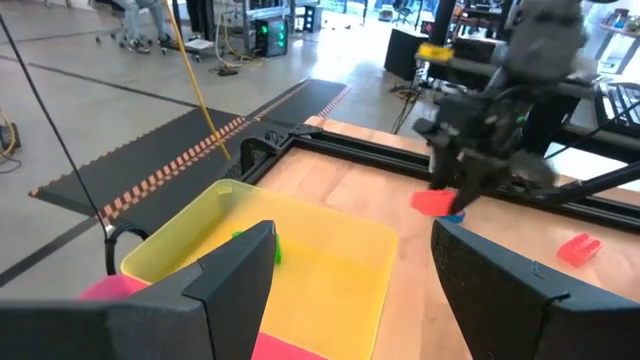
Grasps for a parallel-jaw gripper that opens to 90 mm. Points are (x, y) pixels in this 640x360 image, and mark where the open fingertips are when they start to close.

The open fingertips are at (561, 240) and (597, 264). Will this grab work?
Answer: Yes

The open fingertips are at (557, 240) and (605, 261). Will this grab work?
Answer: Yes

